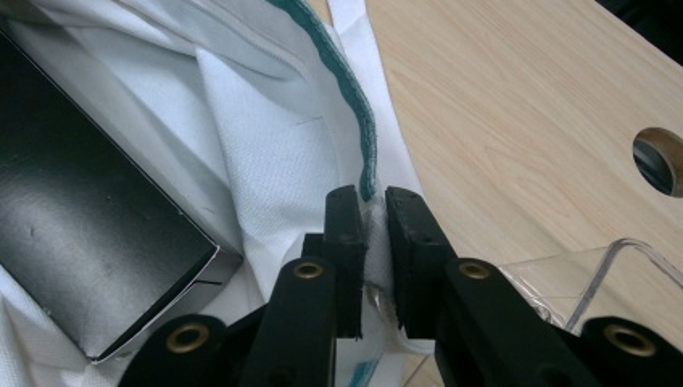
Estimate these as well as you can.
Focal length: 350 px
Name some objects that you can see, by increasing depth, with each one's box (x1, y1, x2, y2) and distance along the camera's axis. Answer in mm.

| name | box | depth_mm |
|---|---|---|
| black box | [0, 34, 242, 361] | 109 |
| clear plastic container | [499, 239, 683, 350] | 198 |

